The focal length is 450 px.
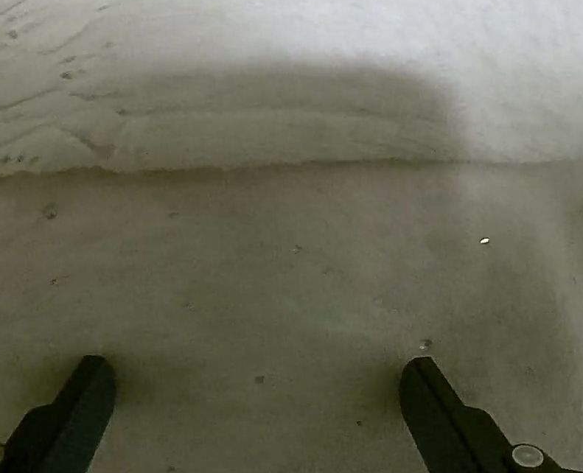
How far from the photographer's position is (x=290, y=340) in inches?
4.34

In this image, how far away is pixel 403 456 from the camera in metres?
0.106

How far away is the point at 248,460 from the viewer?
10.3 cm

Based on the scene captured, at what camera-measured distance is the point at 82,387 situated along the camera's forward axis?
93 millimetres

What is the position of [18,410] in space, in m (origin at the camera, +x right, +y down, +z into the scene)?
(-0.071, 0.046, 0.098)

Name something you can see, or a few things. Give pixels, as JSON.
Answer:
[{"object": "white knit garment", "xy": [259, 52]}]

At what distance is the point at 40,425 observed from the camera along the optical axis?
0.077m

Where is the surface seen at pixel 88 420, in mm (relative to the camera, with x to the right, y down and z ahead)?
(-46, 42, 91)

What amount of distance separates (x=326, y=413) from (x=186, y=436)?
0.035 metres

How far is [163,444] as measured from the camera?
0.334 feet

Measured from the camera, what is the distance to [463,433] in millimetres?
81

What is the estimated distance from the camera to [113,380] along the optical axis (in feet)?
0.339
